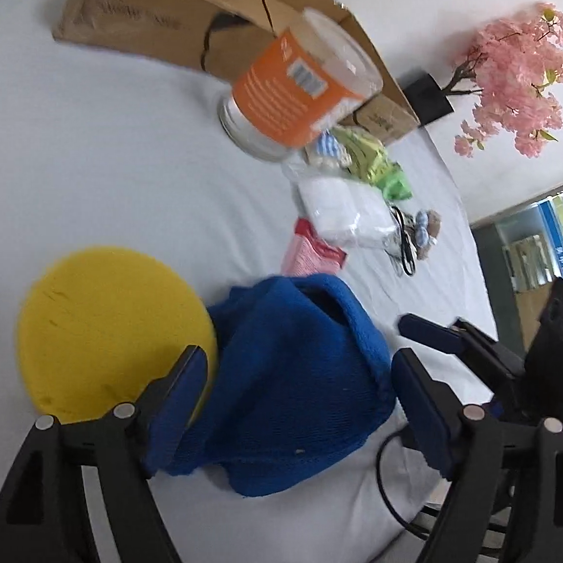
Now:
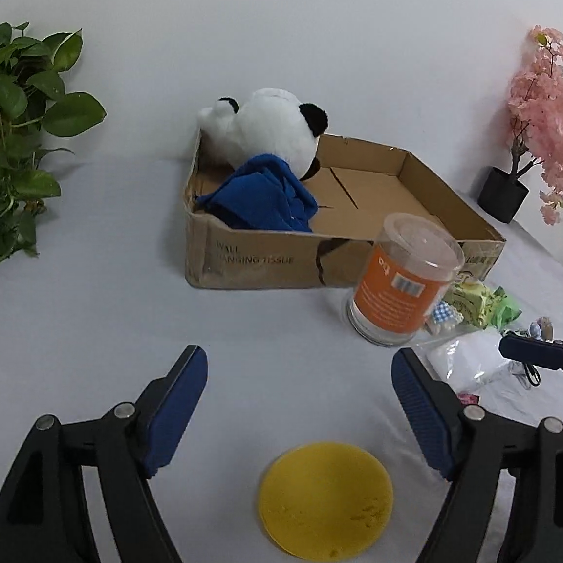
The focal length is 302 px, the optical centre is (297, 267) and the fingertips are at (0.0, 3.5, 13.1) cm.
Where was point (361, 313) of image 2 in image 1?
[236, 105]
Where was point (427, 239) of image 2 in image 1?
[348, 52]
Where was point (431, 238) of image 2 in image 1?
[351, 53]
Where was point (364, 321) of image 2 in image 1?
[237, 115]
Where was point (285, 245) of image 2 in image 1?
[176, 3]
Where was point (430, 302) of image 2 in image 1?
[325, 113]
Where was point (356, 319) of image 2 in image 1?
[227, 113]
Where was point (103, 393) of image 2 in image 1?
out of view
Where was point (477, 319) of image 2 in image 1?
[365, 172]
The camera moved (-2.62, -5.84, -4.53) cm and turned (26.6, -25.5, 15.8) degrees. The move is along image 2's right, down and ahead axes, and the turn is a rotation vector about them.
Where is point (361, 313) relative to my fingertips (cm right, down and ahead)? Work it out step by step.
In image 1: (236, 105)
Lens distortion: too large to triangulate
Depth by eye: about 27.2 cm
Right of the camera = (x - centre x) * depth / focal length = (361 - 297) * 27.2 / 302 = 5.8 cm
Down from the camera = (y - centre y) * depth / focal length = (313 - 267) * 27.2 / 302 = 4.1 cm
Offset = (right, down, depth) - fingertips = (5.8, 4.1, 27.2) - (0.0, 3.5, 13.1) = (5.8, 0.6, 14.1) cm
Would closing now pinch that exact spot? no
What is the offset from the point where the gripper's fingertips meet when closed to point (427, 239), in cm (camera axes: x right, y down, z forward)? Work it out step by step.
In image 1: (348, 52)
Lens distortion: too large to triangulate
Depth by eye: about 23.9 cm
Right of the camera: about 11.1 cm
Down from the camera: about -2.4 cm
Offset = (right, down, depth) - fingertips = (11.1, -2.4, 23.9) - (0.0, 3.5, 13.1) = (11.1, -5.9, 10.8) cm
Would closing now pinch that exact spot? no
